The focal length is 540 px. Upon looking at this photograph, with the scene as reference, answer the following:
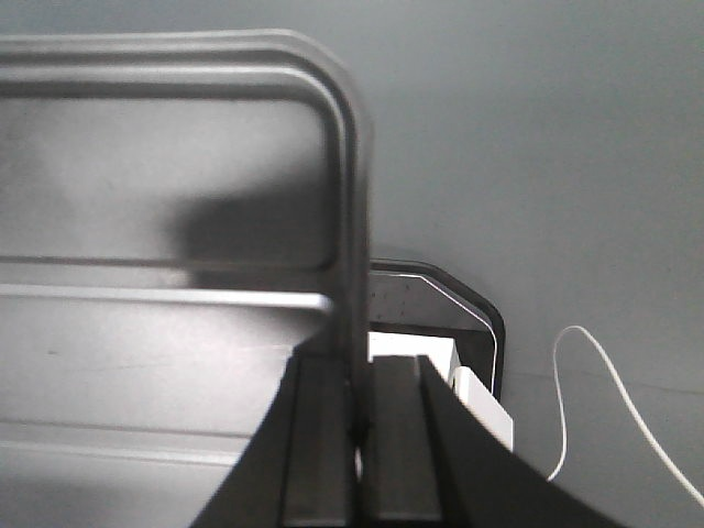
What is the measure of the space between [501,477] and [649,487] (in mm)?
1226

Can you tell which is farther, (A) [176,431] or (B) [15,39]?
(A) [176,431]

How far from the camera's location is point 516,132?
89.9 cm

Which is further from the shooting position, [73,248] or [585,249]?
[585,249]

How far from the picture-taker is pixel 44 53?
0.116 meters

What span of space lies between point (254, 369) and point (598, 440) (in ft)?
3.629

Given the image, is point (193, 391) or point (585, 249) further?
point (585, 249)

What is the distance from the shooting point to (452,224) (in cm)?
96.5

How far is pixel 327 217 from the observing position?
12.5 cm

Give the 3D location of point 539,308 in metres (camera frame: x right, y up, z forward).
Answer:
(0.366, -0.121, 1.062)

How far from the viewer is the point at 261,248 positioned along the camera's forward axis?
0.423ft

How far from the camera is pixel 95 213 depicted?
132mm

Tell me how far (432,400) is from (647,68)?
0.998 meters

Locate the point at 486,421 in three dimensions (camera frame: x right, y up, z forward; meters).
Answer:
(0.173, -0.226, 0.699)

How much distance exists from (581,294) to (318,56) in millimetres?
1032

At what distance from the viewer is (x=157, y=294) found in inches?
5.28

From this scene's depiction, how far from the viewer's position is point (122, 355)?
0.452 ft
